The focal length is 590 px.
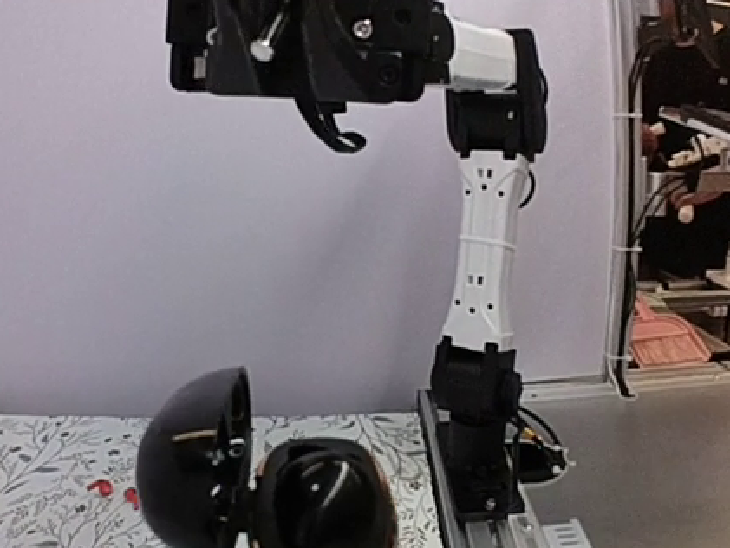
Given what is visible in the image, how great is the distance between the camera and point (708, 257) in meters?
1.27

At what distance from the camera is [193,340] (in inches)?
31.97

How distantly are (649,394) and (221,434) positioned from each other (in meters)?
0.83

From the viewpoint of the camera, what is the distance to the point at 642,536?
1.562 feet

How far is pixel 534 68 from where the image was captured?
20.83 inches

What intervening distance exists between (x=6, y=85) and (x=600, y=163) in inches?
33.63

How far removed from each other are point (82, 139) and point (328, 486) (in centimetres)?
80.5

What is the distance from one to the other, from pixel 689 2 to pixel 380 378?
646 millimetres

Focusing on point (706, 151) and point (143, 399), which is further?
point (143, 399)

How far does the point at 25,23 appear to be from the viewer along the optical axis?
70.7 centimetres

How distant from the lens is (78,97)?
0.73 metres

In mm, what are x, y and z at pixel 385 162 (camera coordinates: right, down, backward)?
(28, -145, -762)

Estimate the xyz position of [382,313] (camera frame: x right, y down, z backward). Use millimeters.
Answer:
(24, 53, -806)

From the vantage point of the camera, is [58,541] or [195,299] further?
[195,299]

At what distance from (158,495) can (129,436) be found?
731 mm

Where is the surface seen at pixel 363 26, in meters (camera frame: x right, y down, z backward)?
(0.000, -0.090, -0.203)

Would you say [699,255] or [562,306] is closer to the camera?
[562,306]

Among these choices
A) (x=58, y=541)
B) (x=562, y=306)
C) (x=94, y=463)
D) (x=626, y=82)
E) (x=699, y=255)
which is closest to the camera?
(x=58, y=541)

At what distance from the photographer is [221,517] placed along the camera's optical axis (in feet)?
0.23

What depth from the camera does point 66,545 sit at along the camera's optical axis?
0.48m

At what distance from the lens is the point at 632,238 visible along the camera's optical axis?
0.77 metres

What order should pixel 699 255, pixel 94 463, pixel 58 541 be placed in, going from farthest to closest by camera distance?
pixel 699 255 → pixel 94 463 → pixel 58 541

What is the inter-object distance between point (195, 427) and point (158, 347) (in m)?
0.79
